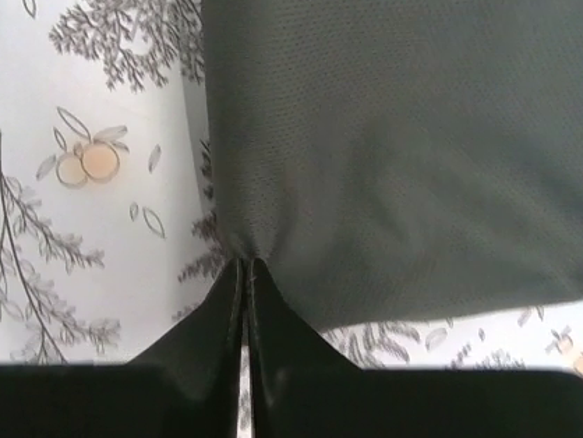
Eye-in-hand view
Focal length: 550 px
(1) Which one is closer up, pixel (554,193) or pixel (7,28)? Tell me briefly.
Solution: Between pixel (554,193) and pixel (7,28), the one closer to the camera is pixel (7,28).
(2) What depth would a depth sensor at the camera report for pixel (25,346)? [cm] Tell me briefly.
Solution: Looking through the camera, pixel (25,346) is about 15.2 centimeters away.
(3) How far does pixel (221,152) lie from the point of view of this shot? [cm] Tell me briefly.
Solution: Pixel (221,152) has a depth from the camera of 13.9 centimeters.
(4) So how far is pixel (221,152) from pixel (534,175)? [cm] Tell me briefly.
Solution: The distance from pixel (221,152) to pixel (534,175) is 9.0 centimeters.
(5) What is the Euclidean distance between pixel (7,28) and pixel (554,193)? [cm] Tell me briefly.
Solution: The direct distance between pixel (7,28) and pixel (554,193) works out to 15.4 centimeters.
